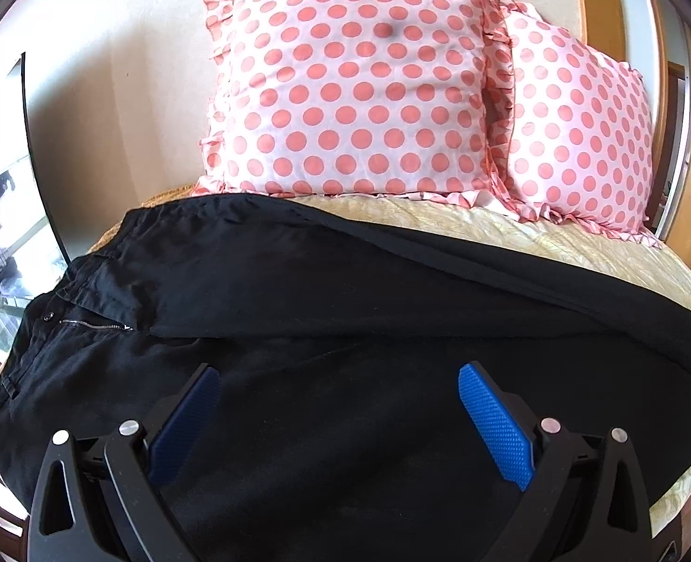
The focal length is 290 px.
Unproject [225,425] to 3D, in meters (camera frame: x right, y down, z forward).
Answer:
(-0.065, 0.079, 0.134)

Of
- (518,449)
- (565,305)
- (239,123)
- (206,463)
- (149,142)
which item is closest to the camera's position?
(518,449)

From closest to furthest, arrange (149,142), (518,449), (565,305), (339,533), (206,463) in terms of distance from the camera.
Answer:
1. (518,449)
2. (339,533)
3. (206,463)
4. (565,305)
5. (149,142)

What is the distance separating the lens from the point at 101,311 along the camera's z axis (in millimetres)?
202

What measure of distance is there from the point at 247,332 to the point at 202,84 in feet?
1.664

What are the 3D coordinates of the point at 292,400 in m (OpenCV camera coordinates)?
(-0.030, 0.068, 0.152)

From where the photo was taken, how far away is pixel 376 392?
15.7 centimetres

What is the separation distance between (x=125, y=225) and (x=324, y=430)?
1.334 ft

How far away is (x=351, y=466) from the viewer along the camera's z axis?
121 mm

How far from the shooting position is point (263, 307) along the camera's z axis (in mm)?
197

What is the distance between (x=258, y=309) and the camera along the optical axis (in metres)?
0.196

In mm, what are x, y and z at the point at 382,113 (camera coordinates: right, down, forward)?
(51, -228, 343)

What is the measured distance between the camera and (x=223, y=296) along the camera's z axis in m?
0.206

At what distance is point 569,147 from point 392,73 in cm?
30.0

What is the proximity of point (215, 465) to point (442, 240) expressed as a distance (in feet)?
0.828

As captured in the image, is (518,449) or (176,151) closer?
(518,449)

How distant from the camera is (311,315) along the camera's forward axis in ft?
0.618

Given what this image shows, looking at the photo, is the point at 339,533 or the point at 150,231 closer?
the point at 339,533

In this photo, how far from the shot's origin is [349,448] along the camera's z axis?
12.8 cm

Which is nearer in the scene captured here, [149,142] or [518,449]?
[518,449]

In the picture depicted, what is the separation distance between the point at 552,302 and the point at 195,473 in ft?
0.896

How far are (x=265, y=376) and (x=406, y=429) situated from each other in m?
0.087

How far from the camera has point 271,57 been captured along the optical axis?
31.4 centimetres
